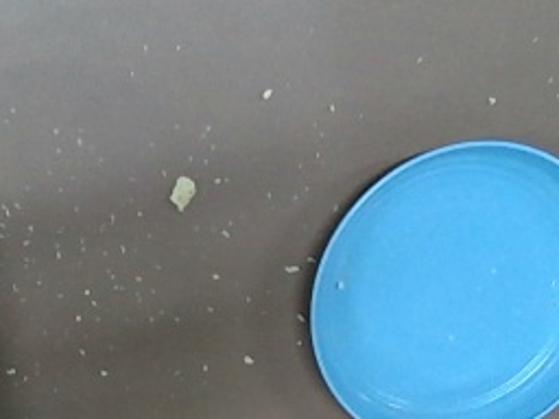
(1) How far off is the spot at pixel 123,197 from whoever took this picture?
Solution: The depth is 503 mm.
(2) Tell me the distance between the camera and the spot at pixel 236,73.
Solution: About 506 mm.
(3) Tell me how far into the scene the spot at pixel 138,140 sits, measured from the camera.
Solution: Around 500 mm.
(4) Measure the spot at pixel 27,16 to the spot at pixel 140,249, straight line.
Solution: 147 mm
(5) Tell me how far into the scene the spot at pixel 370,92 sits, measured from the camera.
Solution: It's 525 mm away.
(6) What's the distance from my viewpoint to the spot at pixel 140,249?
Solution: 511 mm, roughly.
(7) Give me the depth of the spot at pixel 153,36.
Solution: The spot at pixel 153,36 sits about 492 mm away.
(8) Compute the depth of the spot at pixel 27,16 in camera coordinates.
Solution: Depth: 474 mm.
